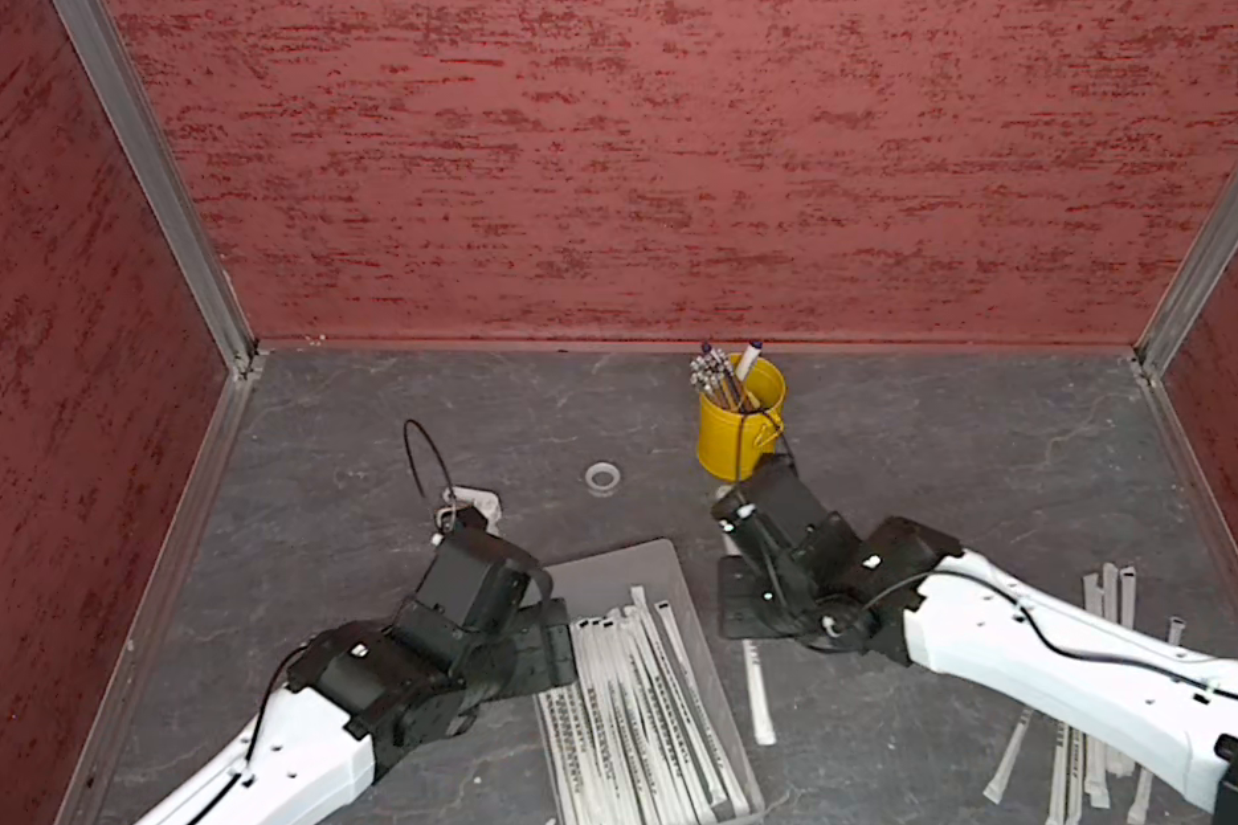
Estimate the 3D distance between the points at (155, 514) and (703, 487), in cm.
62.2
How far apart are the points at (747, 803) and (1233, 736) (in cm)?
48.7
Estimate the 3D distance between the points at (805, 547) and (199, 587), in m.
0.698
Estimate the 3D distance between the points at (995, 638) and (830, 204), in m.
0.678
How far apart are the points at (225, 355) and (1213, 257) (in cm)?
123.1
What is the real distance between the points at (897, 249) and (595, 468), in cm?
44.7
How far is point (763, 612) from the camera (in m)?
0.735
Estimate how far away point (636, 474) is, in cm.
111.7
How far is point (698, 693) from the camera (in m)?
0.931
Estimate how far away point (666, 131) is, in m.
1.020
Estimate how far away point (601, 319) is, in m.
1.245
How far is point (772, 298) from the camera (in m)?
1.208
